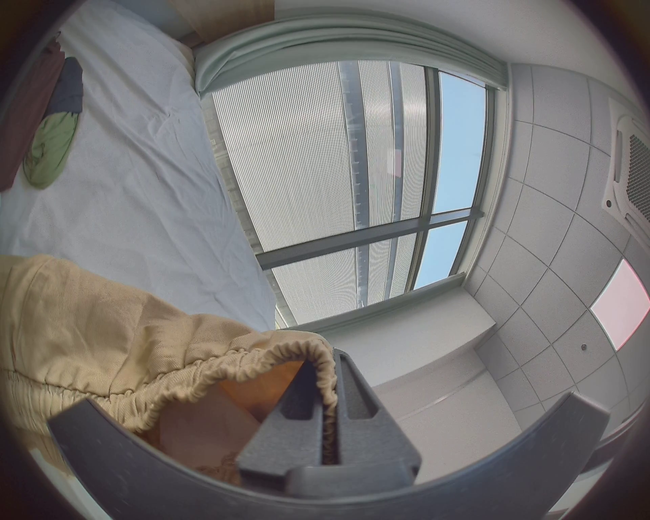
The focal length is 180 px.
- farther from camera (the spot at <262, 192> vs the spot at <391, 321>): spot at <391, 321>
- farther from camera (the spot at <451, 385> vs the spot at <350, 169>): spot at <451, 385>
- farther from camera (the spot at <403, 151> vs the spot at <293, 317>): spot at <293, 317>
- depth to the spot at <366, 321> (m): 2.07
